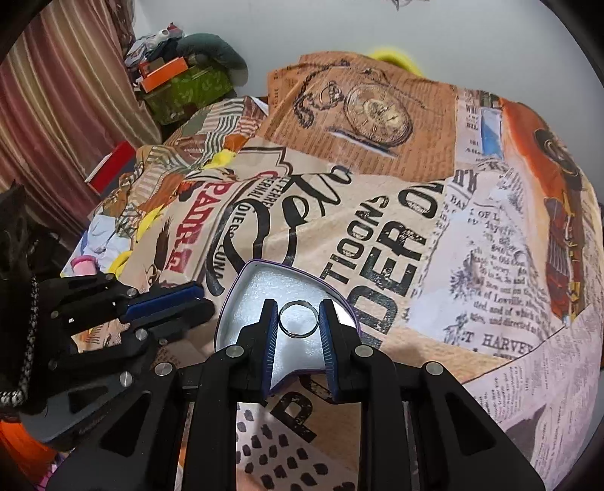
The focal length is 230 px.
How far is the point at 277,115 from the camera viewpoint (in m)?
0.370

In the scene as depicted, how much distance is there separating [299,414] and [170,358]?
0.392 ft

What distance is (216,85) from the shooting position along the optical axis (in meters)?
1.175

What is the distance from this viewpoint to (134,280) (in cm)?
26.7

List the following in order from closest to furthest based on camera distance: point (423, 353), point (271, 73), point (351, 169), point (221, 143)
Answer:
point (423, 353), point (351, 169), point (271, 73), point (221, 143)

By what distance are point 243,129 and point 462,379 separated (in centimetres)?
85.5

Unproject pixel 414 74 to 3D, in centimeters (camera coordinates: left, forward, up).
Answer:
(-29.4, 39.2, 42.7)

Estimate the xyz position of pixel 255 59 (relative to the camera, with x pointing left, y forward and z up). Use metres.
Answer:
(0.241, 1.079, 1.178)

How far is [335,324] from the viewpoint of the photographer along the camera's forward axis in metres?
0.097

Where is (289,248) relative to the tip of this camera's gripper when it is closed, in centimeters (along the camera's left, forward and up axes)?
(0.5, 7.3, 3.7)

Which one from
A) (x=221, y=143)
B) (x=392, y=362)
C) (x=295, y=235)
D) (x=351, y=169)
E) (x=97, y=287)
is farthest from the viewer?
(x=221, y=143)

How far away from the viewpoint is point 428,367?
65 mm

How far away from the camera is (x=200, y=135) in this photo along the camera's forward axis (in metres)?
0.763

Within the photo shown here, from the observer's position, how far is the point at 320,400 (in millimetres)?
143

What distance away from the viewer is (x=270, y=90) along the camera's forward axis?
0.402 m

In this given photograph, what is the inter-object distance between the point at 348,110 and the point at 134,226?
1.972ft

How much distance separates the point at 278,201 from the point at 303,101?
0.245 m

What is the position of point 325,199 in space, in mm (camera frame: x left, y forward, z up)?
(-34, 251, 55)

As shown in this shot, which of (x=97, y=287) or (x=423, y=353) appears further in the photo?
(x=423, y=353)

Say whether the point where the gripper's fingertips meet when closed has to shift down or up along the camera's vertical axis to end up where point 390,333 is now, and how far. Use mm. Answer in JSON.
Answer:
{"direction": "down", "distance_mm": 26}

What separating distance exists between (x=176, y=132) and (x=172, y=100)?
17.62 inches

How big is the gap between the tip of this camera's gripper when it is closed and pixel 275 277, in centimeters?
4.8

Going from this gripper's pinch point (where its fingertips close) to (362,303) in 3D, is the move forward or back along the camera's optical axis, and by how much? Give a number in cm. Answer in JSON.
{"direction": "forward", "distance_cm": 4.3}

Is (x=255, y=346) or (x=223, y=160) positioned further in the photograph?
(x=223, y=160)

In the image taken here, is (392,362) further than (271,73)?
No

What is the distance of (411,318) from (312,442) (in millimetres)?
114

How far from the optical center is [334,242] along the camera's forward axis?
0.200 meters
